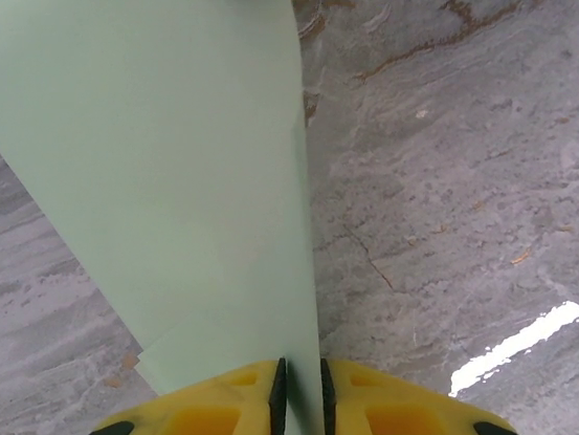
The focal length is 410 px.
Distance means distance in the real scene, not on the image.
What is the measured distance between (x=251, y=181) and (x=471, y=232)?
0.189 ft

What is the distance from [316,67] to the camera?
0.11 meters

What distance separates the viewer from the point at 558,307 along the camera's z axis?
100 mm

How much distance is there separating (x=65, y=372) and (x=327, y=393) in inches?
3.36

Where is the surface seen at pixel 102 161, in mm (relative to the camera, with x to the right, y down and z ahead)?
(-51, -15, 113)

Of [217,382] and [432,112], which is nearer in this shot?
[217,382]

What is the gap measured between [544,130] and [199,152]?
8.8 cm

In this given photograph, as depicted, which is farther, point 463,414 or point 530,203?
point 530,203

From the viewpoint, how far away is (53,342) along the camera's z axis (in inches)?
4.63

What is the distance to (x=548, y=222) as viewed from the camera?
3.94 inches

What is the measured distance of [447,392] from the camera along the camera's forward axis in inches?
4.06

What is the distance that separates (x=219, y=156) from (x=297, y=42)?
0.119ft

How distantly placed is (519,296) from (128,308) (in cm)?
10.4

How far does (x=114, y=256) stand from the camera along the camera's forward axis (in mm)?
114

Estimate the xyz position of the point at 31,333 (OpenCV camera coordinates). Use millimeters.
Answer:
(-75, 34, 119)

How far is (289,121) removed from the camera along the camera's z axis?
10.8cm

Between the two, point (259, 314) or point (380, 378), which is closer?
point (380, 378)

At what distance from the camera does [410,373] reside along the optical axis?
4.11 inches

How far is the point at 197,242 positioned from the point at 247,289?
18 millimetres

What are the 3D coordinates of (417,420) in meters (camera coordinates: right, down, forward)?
(0.021, 0.034, 0.066)

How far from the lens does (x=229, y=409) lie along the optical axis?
0.07 meters
